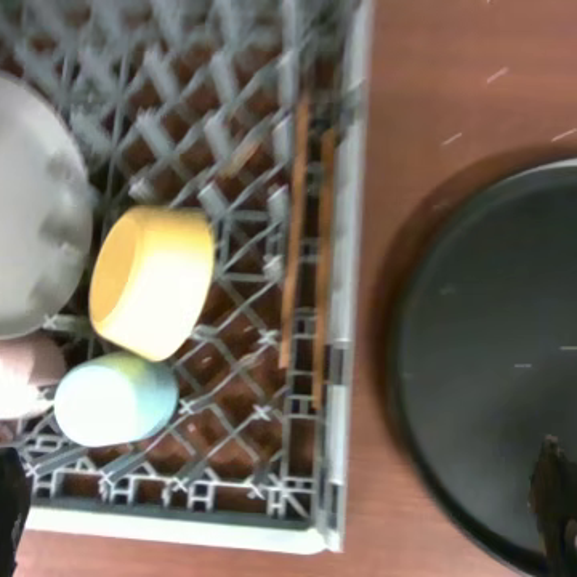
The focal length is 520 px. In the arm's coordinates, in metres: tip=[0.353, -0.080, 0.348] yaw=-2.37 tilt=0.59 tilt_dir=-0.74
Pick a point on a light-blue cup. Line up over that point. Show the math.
Light-blue cup: at (116, 398)
Going straight down, the gripper lands at: (299, 382)
Gap right in the image ≈ -0.124 m
Gap up in the image ≈ -0.007 m
Image right, in the arm's axes = (cos(yaw), sin(yaw)) = (cos(-2.37), sin(-2.37)) = (-0.717, -0.697)
Image up, in the arm's axes = (-sin(yaw), cos(yaw)) = (0.697, -0.717)
Move = gap right × image right + gap up × image up = -0.124 × (-0.717, -0.697) + (-0.007) × (0.697, -0.717) = (0.084, 0.091) m
New position = tip + move = (0.353, -0.080) + (0.084, 0.091) = (0.437, 0.011) m
Length of the move = √(0.084² + 0.091²) = 0.124 m
Lined up already (within 0.02 m)? 0.124 ≥ 0.02, so no
